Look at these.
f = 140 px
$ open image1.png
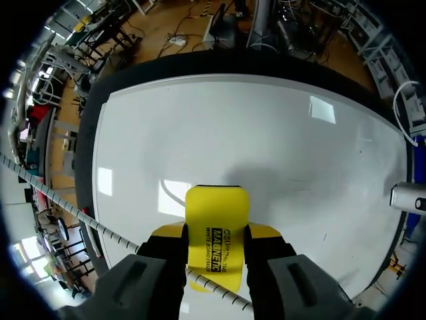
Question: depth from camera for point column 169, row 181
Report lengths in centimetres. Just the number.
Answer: 18.8

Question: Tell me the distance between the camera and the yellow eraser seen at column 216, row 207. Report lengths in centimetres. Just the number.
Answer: 9.7

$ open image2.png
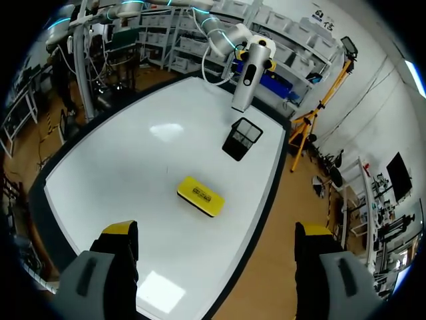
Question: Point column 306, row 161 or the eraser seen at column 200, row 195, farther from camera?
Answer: point column 306, row 161

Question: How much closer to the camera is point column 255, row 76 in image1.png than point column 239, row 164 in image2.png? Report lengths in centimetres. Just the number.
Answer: 25.0

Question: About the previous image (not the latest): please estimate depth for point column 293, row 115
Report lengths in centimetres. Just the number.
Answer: 16.8

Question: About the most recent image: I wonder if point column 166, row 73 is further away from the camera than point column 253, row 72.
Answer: Yes.

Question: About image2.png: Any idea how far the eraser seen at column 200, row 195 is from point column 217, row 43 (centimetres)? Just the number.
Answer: 52.3

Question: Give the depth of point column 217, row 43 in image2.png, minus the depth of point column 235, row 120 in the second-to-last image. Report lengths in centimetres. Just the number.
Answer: 20.1

